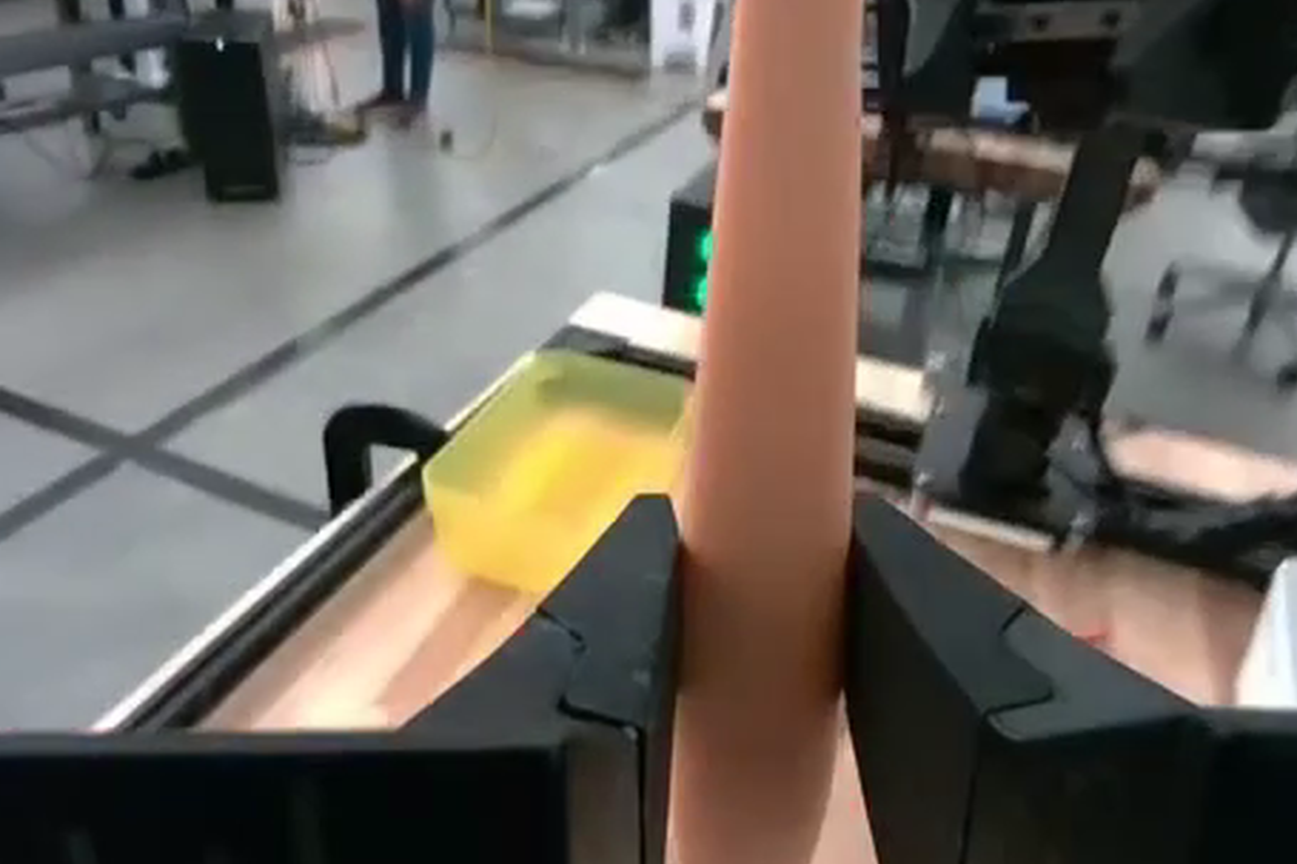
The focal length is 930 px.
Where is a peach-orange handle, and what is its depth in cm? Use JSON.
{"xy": [765, 289], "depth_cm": 9.5}
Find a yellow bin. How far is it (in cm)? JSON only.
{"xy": [557, 466], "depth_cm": 67.9}
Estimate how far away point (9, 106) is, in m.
3.390
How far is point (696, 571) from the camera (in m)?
0.094
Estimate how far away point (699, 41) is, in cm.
510.5
